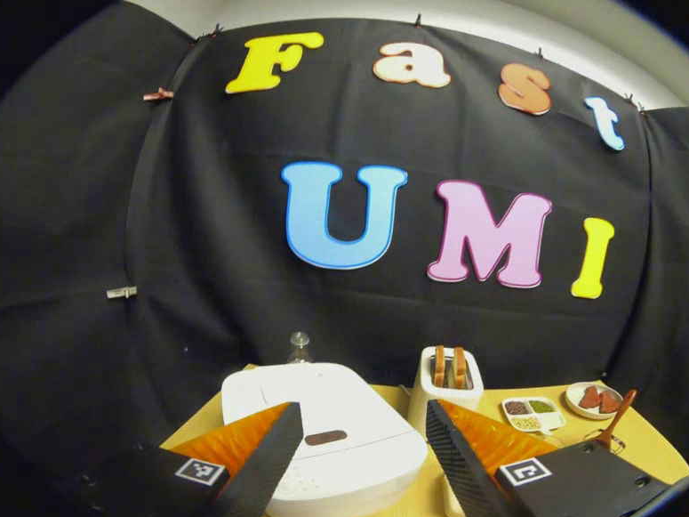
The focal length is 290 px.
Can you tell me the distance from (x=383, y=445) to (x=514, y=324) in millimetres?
625

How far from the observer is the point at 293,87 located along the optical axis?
71.3 cm

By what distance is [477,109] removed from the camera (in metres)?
0.676

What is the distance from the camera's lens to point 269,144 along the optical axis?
72.8 cm

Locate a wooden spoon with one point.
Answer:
(606, 436)

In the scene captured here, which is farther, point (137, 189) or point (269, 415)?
point (137, 189)

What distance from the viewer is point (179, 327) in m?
0.746

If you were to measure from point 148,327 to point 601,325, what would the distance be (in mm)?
1447

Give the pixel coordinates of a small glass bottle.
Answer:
(299, 346)

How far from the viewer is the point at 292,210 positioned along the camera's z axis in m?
0.733

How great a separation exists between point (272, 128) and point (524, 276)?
0.863 metres

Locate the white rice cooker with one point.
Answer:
(323, 454)

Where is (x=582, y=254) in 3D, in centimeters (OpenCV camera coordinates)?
(71.8, -3.1, 63.9)

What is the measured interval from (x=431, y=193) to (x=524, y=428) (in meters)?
0.704

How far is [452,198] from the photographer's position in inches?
27.44

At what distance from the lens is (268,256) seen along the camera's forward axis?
0.738 meters

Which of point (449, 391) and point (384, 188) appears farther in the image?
point (384, 188)

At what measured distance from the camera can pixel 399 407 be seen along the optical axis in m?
0.585

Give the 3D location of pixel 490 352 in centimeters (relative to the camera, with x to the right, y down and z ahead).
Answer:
(42.3, 30.8, 70.7)

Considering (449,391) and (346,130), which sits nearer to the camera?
(449,391)
